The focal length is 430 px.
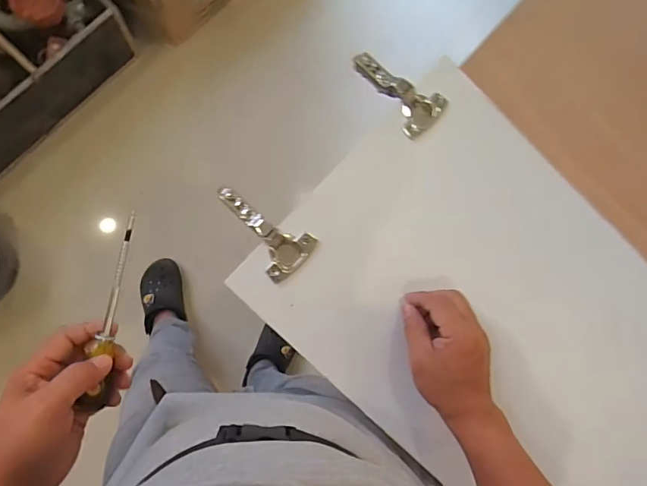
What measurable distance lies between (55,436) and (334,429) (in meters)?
0.209

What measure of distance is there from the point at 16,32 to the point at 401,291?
1140mm

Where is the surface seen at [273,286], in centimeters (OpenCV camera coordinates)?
(-5.2, 4.5, 44.9)

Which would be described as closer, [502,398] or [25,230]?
[502,398]

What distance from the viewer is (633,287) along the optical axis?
1.747 feet

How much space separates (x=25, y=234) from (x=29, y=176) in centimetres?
15.0

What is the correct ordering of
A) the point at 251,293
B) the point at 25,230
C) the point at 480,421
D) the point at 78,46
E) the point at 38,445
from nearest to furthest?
the point at 38,445, the point at 480,421, the point at 251,293, the point at 78,46, the point at 25,230

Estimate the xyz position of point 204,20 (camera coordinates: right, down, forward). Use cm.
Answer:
(-34.2, -63.9, 124.4)

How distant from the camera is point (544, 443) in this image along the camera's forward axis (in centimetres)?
51.4

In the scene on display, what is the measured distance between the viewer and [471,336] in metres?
0.410

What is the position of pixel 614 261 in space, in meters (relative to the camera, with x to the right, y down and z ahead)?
(0.355, 0.023, 0.532)

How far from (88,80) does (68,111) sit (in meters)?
0.098

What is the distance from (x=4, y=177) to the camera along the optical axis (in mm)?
1072

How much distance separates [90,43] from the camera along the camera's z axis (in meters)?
1.027

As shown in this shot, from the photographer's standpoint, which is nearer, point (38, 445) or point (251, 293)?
point (38, 445)

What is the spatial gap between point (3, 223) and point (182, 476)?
1.128 m

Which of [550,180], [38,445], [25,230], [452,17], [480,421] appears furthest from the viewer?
[452,17]

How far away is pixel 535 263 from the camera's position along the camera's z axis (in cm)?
54.3

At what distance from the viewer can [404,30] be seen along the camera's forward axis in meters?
1.283

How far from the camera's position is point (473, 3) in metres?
1.229

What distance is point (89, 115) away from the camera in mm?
1131

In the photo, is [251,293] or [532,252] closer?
[251,293]

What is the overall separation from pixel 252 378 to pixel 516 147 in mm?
825
